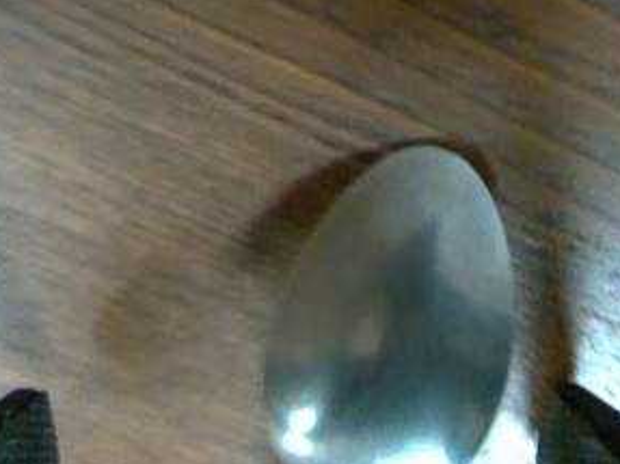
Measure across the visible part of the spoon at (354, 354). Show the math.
Real size ≈ 2.9 cm
Opposite edges: (268, 350), (507, 361)
Size in pixels = sqrt((507 - 268)^2 + (361 - 350)^2) = 239 px
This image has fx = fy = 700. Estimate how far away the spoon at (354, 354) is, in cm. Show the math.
Depth = focal length * real size / size in pixels = 700 * 2.9 / 239 = 8.5 cm
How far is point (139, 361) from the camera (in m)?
0.101
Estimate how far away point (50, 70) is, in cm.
8.3
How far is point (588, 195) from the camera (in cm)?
8.2
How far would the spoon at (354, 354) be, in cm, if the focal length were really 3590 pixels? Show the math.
Depth = focal length * real size / size in pixels = 3590 * 2.9 / 239 = 43.6 cm
